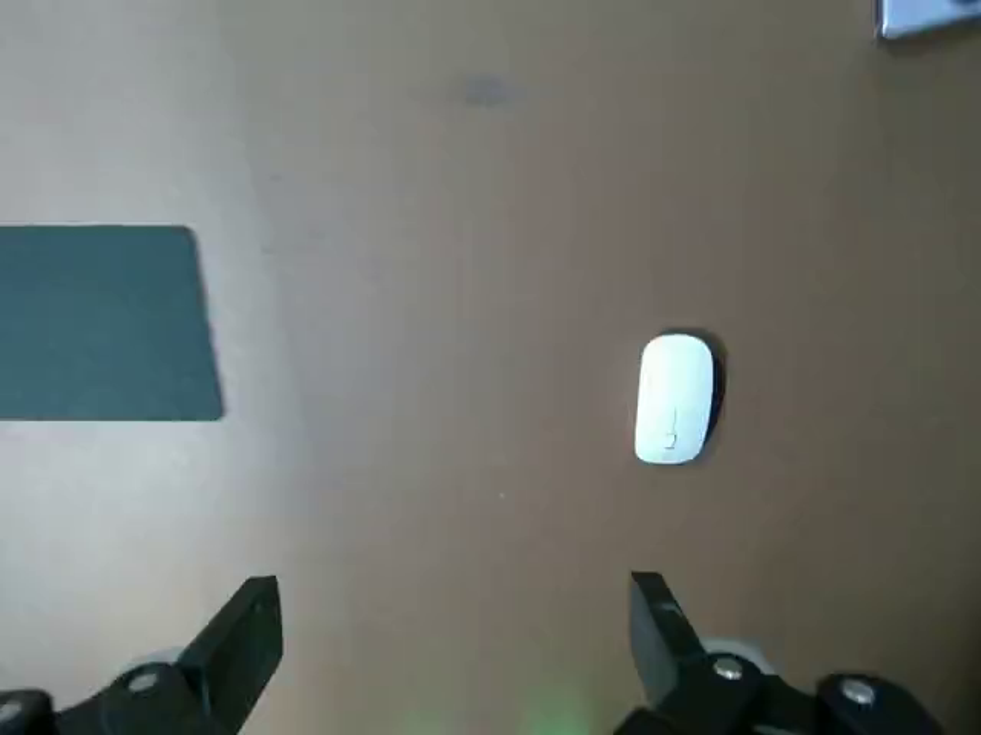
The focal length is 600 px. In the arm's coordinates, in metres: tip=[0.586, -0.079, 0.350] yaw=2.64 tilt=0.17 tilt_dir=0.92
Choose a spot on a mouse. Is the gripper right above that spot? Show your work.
Mouse: at (675, 397)
Going straight down, the gripper lands at: (494, 318)
Gap right in the picture ~ 0.149 m
Gap up in the picture ~ -0.064 m
Picture right, in the arm's axes = (cos(yaw), sin(yaw)) = (cos(2.64), sin(2.64)) = (-0.877, 0.481)
Picture up, in the arm's axes = (-sin(yaw), cos(yaw)) = (-0.481, -0.877)
Move = gap right * picture right + gap up * picture up = 0.149 * (-0.877, 0.481) + (-0.064) * (-0.481, -0.877) = (-0.100, 0.128) m
New position = tip + move = (0.586, -0.079) + (-0.100, 0.128) = (0.486, 0.049) m
Distance to move = sqrt((-0.100)**2 + 0.128**2) = 0.162 m
Lined up (within 0.02 m)? 0.162 >= 0.02, so no
